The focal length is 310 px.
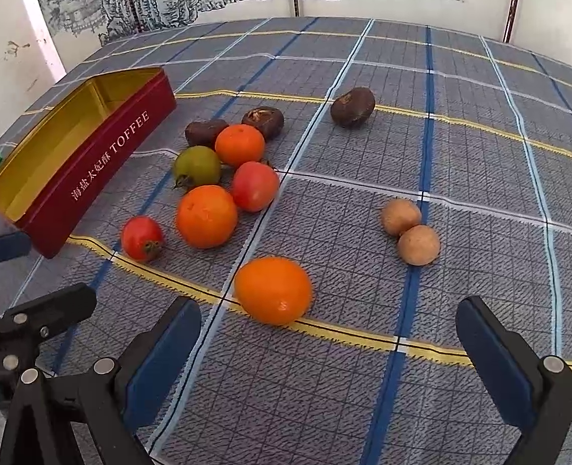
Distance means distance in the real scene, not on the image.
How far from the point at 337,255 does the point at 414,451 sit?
0.406 feet

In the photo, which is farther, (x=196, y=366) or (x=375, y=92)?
(x=375, y=92)

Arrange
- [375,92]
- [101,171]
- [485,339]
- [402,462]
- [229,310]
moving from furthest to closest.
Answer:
[375,92], [101,171], [229,310], [402,462], [485,339]

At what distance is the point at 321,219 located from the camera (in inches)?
8.13

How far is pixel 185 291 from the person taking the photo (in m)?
0.189

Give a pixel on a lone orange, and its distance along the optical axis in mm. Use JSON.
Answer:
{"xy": [273, 289], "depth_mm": 149}

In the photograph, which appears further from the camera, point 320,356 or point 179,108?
point 179,108

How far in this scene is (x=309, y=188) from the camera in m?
0.223

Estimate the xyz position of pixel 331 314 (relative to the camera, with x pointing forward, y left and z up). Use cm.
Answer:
(16.7, -2.5, -4.6)

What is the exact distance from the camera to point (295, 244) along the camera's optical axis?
19.7cm

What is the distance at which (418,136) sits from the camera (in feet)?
0.795

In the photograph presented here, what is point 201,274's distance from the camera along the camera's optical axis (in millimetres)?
195

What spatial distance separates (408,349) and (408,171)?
0.446 ft

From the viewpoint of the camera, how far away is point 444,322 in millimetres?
152

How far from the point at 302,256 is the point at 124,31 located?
3.194ft

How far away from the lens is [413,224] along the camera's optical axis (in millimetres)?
173

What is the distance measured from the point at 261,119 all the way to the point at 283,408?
218mm

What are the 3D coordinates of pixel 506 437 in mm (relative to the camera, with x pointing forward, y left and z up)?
(104, -109, -112)
